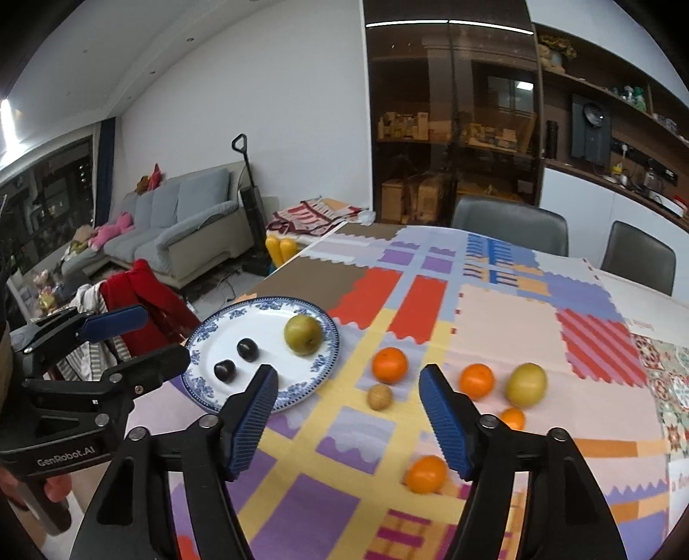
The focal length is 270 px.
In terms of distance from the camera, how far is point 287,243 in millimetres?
1305

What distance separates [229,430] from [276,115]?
6.848ft

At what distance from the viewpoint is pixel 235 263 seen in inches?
89.08

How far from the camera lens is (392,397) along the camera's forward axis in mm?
271

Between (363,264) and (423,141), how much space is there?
3.197 ft

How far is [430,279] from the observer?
0.476 m

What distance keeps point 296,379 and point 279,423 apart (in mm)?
57

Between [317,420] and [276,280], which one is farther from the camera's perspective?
[276,280]

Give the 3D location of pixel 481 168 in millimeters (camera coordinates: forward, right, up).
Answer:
(1096, 661, 643)

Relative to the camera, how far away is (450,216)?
1.239 meters

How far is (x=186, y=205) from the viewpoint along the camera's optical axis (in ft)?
6.838

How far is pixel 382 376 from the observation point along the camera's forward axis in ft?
0.902

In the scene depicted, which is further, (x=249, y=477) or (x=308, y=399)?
(x=308, y=399)

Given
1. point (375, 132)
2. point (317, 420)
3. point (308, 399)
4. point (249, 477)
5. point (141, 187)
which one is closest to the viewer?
point (249, 477)

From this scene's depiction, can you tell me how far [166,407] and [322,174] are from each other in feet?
5.755

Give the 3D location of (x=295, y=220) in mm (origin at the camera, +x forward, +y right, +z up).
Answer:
(1440, -303, 431)

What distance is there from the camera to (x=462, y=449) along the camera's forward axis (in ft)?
0.223

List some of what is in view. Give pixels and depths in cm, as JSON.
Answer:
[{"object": "small brown fruit", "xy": [380, 396], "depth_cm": 25.0}, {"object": "blue-rimmed plate", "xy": [202, 331], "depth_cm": 35.1}, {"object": "patchwork tablecloth", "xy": [499, 328], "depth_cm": 35.1}, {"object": "yellow-green fruit", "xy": [303, 334], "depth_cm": 30.9}]
